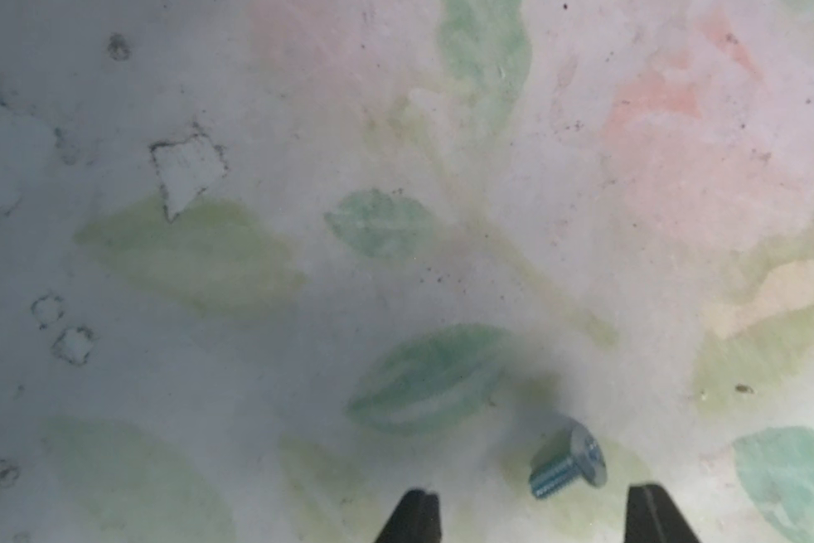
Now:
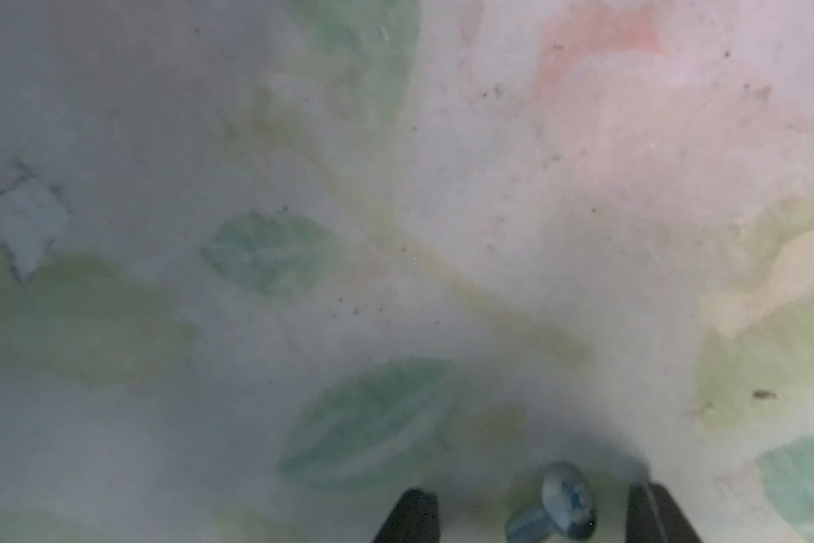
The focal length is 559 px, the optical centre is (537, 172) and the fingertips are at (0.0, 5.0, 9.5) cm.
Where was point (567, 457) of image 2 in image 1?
[587, 423]
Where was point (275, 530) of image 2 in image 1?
[331, 463]
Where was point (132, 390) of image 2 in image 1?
[238, 322]
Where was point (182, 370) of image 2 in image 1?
[286, 310]
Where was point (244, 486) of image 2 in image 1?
[312, 419]
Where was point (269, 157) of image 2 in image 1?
[397, 149]
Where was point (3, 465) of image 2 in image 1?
[105, 376]
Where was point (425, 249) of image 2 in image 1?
[503, 238]
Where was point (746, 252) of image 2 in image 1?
[742, 273]
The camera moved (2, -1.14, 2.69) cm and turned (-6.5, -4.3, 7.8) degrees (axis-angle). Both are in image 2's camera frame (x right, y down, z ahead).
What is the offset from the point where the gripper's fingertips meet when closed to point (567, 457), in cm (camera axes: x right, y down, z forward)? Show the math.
In image 1: (587, 423)
Lens distortion: small
Without the rotation = (587, 423) rotated by (6.5, 4.3, -7.8) degrees = (655, 341)
Disparity in y = 341 - 457 = -116 px
Pixels from centre = 341 - 172 = 169 px
Depth = (focal length * move down - pixels from centre * move ahead) / disparity = (559 * (-1.14) - 169 * 2.69) / (-116) = (-637.26 - 454.61) / (-116) = -1091.87 / (-116) = 9.4 cm
Right of the camera ~ 0.5 cm
Down from the camera ~ 4.5 cm
Offset = (right, down, depth) - fingertips = (0.5, 4.5, 9.4) - (0.0, 5.0, 9.5) = (0.5, -0.5, -0.1) cm
Between the fingers? yes
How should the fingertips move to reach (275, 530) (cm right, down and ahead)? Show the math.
In image 1: (331, 463)
Lens distortion: small
Without the rotation = (331, 463) rotated by (6.5, 4.3, -7.8) degrees = (420, 402)
Disparity in x = 420 - 275 = 145 px
Pixels from centre = 420 - 537 = -117 px
Depth = (focal length * move right - pixels from centre * move ahead) / disparity = (559 * 2 - (-117) * 2.69) / 145 = (1118 - (-314.73)) / 145 = 1432.73 / 145 = 9.9 cm
Right of the camera ~ -4.7 cm
Down from the camera ~ 5.9 cm
Offset = (right, down, depth) - fingertips = (-4.7, 5.9, 9.9) - (0.0, 5.0, 9.5) = (-4.7, 0.9, 0.4) cm
Between the fingers? maybe
